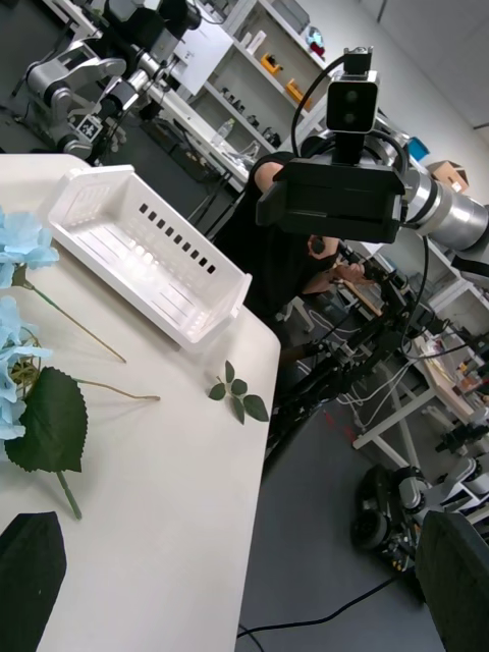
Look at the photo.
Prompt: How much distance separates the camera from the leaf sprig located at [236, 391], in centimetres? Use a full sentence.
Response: In this image, the depth of the leaf sprig located at [236, 391] is roughly 75.7cm.

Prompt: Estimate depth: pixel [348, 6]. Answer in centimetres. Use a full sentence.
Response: From the viewpoint of this photo, pixel [348, 6] is 455.9cm away.

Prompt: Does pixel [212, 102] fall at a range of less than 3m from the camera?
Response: no

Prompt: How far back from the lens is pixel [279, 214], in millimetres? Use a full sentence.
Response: Relative to the camera, pixel [279, 214] sits at a depth of 363mm.

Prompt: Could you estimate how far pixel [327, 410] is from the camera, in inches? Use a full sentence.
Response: The range from the camera to pixel [327, 410] is 114.1in.

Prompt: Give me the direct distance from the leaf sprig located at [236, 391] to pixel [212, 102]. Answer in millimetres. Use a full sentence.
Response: distance from the leaf sprig located at [236, 391] to pixel [212, 102] is roughly 5395mm

